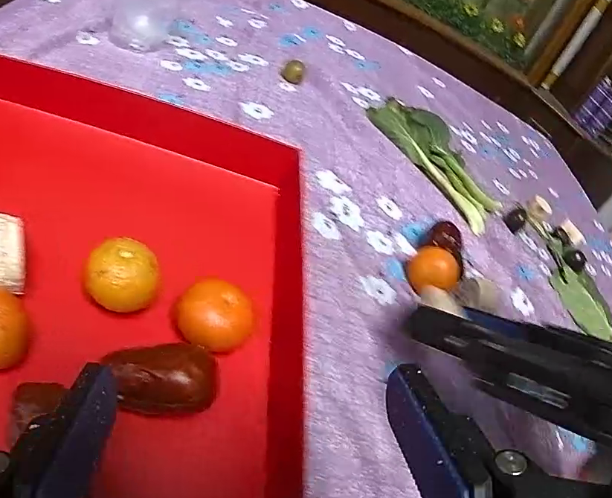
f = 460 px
The picture puts the point at (123,4) at a depth of 32.1 centimetres.
The picture puts the point at (430,155) at a depth of 45.3 centimetres.
The picture puts the point at (387,135) at a depth of 43.3 centimetres.
